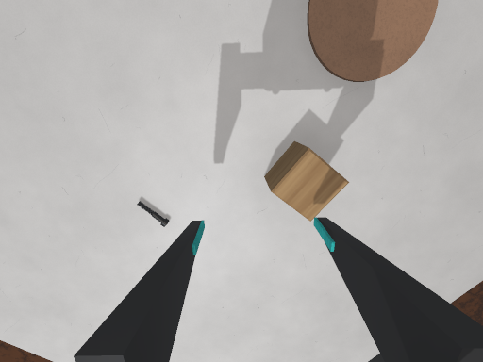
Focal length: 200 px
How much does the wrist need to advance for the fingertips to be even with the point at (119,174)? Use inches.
Around 2.0 inches to go.

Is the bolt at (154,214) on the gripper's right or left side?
I'd say left.

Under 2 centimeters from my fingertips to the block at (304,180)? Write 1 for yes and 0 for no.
0

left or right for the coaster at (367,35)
Right!

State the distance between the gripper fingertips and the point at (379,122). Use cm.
13.4 centimeters.

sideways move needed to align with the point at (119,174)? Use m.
Roughly 0.119 meters left for the point at (119,174).

